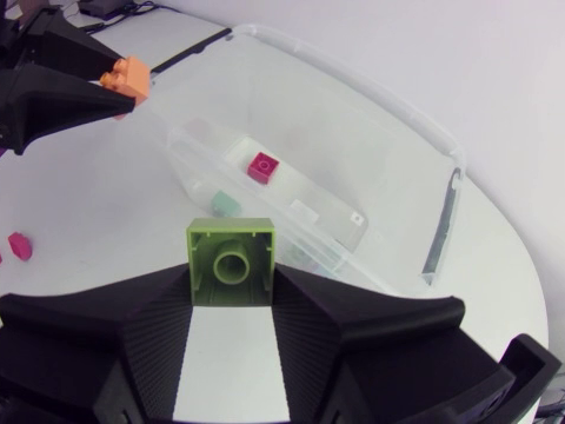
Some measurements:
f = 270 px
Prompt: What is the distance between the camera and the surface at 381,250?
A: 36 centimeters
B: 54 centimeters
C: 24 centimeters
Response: A: 36 centimeters

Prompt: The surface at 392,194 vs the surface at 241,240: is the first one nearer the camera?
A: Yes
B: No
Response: B: No

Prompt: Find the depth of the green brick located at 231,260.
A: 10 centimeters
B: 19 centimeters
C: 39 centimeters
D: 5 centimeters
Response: A: 10 centimeters

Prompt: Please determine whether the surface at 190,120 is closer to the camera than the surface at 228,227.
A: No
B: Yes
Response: A: No

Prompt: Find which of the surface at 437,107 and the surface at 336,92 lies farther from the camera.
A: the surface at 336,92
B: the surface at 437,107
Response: B: the surface at 437,107

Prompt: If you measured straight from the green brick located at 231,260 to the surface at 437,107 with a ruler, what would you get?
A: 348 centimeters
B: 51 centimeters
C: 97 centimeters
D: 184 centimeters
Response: B: 51 centimeters

